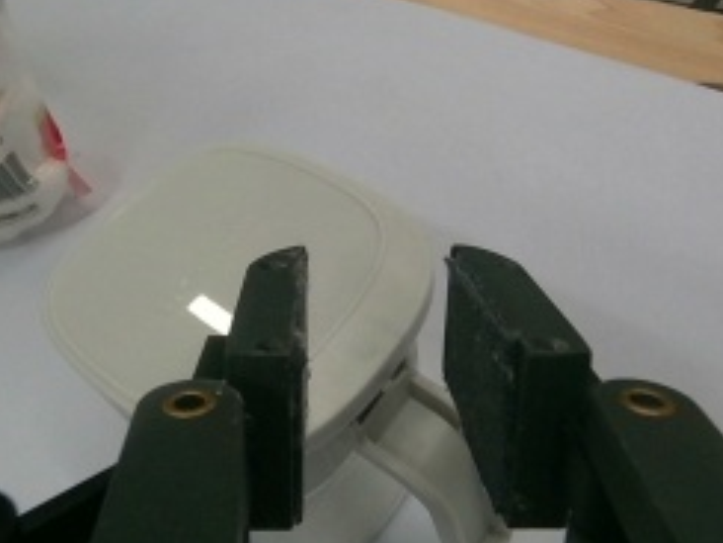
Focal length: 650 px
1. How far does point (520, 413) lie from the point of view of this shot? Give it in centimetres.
About 8.1 centimetres from the camera.
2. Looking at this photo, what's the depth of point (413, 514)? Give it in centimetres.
Roughly 21.6 centimetres from the viewpoint.
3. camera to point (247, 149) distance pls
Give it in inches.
I'd estimate 6.7 inches.
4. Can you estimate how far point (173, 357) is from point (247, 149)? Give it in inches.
Around 2.4 inches.
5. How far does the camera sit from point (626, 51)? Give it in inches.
It's about 14.8 inches away.
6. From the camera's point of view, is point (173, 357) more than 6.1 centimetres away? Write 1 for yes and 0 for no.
1
